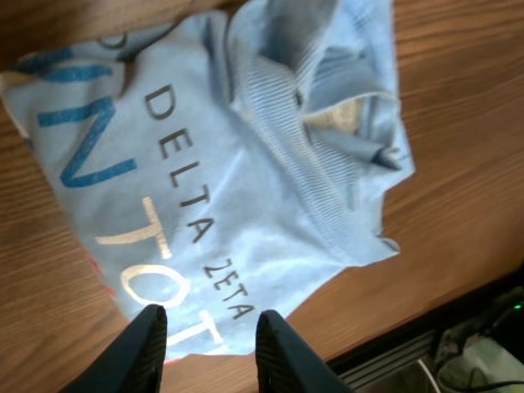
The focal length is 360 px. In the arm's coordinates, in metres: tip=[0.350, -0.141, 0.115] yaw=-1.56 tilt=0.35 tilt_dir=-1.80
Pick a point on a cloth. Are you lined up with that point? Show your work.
Cloth: at (218, 195)
Where the gripper would land: (156, 194)
Gap right in the image ≈ 0.028 m
Gap up in the image ≈ -0.005 m
Image right, in the arm's axes = (cos(yaw), sin(yaw)) = (cos(-1.56), sin(-1.56)) = (0.011, -1.000)
Image up, in the arm's axes = (-sin(yaw), cos(yaw)) = (1.000, 0.011)
Move = gap right × image right + gap up × image up = 0.028 × (0.011, -1.000) + (-0.005) × (1.000, 0.011) = (-0.005, -0.028) m
Goal = tip + move = (0.350, -0.141) + (-0.005, -0.028) = (0.345, -0.169) m
Distance to move = √((-0.005)² + (-0.028)²) = 0.028 m
Lined up (within 0.02 m)? 0.028 ≥ 0.02, so no
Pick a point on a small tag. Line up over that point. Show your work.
Small tag: at (340, 118)
Where the gripper would land: (156, 194)
Gap right in the image ≈ 0.099 m
Gap up in the image ≈ 0.020 m
Image right, in the arm's axes = (cos(yaw), sin(yaw)) = (cos(-1.56), sin(-1.56)) = (0.011, -1.000)
Image up, in the arm's axes = (-sin(yaw), cos(yaw)) = (1.000, 0.011)
Move = gap right × image right + gap up × image up = 0.099 × (0.011, -1.000) + 0.020 × (1.000, 0.011) = (0.021, -0.099) m
Goal = tip + move = (0.350, -0.141) + (0.021, -0.099) = (0.371, -0.240) m
Distance to move = √(0.021² + (-0.099)²) = 0.101 m
Already lined up (within 0.02 m)? 0.101 ≥ 0.02, so no
